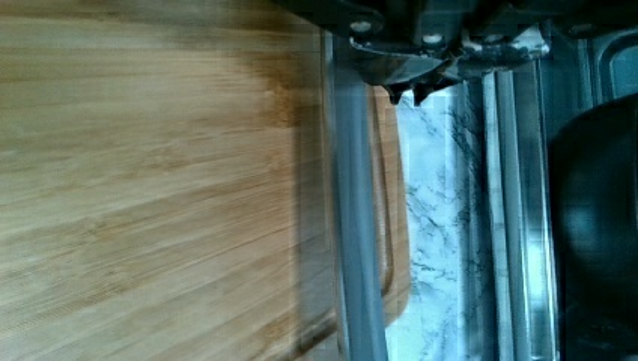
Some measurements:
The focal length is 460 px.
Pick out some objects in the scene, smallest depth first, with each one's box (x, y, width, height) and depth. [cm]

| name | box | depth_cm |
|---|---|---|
| wooden cutting board | [0, 0, 409, 359] | 13.8 |
| black pan | [549, 95, 89, 234] | 30.1 |
| metal sink | [540, 30, 98, 331] | 47.7 |

